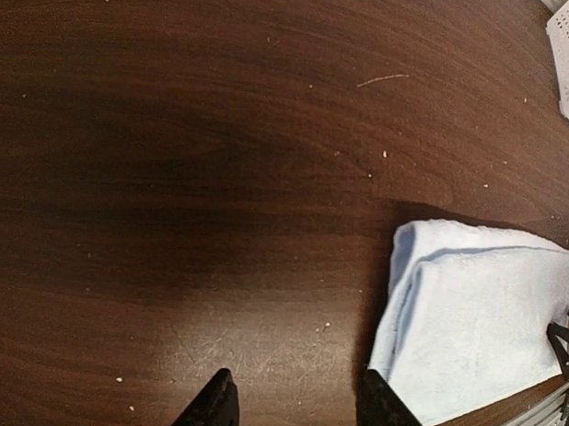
Q: distance between point (184,279) and point (354,270)?
[A] 11.1 cm [B] 3.5 cm [C] 6.2 cm [D] 2.0 cm
A
Find the depth of point (81,192).
[A] 7.5 cm [B] 15.7 cm [C] 32.6 cm [D] 67.9 cm
B
So how far away from us is point (354,270) in this picture?
[A] 86.5 cm [B] 42.0 cm [C] 20.4 cm [D] 9.9 cm
C
What's the range from the camera to point (275,154)?
[A] 11.0 cm [B] 6.3 cm [C] 19.1 cm
C
How far off is point (275,154) from point (196,294)?
[A] 4.7 cm [B] 20.7 cm [C] 9.8 cm
C
how far away is point (184,279) from the camera in this shot
[A] 10.4 cm [B] 3.8 cm [C] 6.3 cm [D] 17.3 cm
D
Determine whether point (33,317) is located at a distance greater than 30 cm from the camera.
[A] Yes [B] No
B
